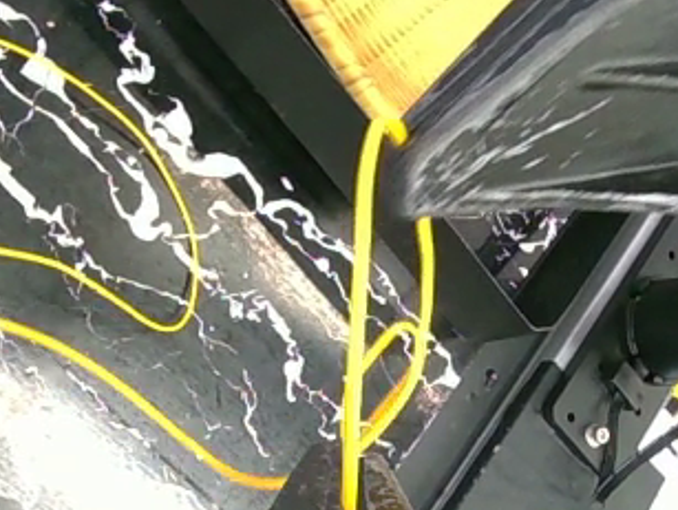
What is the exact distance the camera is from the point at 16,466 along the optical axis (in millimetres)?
355

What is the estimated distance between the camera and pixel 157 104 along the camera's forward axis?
16.34 inches

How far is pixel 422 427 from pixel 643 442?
16.2 cm

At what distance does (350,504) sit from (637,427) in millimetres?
456

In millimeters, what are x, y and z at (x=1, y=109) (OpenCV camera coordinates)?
(-144, -61, 380)

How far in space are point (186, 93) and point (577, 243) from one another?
229 millimetres

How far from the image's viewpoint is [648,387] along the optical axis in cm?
52.7

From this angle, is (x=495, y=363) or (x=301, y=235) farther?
(x=495, y=363)

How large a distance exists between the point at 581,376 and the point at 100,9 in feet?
1.07

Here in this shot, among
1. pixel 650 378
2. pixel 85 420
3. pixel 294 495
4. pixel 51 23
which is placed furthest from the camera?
pixel 650 378

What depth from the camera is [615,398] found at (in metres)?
0.51

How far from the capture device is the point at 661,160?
0.16 metres

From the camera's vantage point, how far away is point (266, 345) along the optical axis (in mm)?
420

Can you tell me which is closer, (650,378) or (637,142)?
(637,142)

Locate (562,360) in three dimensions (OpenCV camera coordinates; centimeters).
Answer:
(13.3, 6.4, 50.7)

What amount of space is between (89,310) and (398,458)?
17.5cm

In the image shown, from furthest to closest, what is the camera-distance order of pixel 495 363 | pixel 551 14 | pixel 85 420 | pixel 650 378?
1. pixel 650 378
2. pixel 495 363
3. pixel 85 420
4. pixel 551 14

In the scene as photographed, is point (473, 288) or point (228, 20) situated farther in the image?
point (473, 288)

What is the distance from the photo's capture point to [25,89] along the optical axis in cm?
38.7

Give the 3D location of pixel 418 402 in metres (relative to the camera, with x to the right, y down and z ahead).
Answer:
(0.043, 0.080, 0.457)

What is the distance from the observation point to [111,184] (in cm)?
39.7

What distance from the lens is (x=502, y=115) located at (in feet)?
0.46

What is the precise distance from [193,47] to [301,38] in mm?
78
